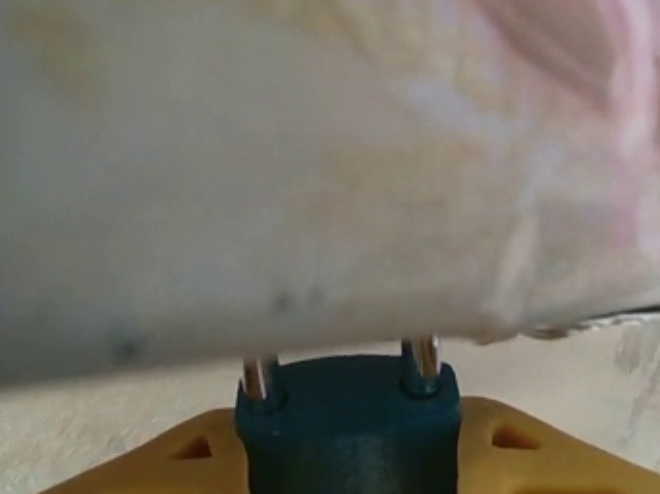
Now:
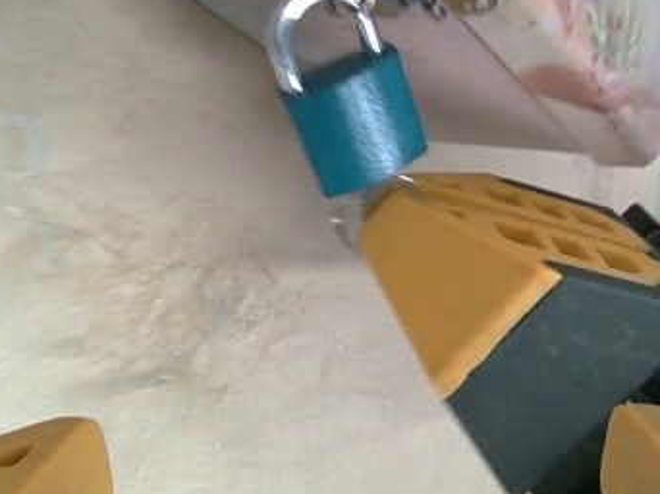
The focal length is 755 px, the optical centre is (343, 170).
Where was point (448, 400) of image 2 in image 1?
moved
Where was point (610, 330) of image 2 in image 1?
out of view
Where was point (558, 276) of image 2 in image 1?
out of view
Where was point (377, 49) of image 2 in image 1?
moved
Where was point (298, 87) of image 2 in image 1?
moved
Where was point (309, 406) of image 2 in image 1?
out of view
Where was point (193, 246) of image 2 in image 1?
out of view
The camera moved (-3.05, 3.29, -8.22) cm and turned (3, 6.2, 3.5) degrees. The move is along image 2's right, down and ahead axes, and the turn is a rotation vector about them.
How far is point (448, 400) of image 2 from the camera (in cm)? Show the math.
In image 1: it moved, so can't triangulate
Depth by eye ≈ 15.4 cm
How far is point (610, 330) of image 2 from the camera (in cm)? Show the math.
In image 1: out of view, so can't triangulate
Depth by eye ≈ 15.0 cm
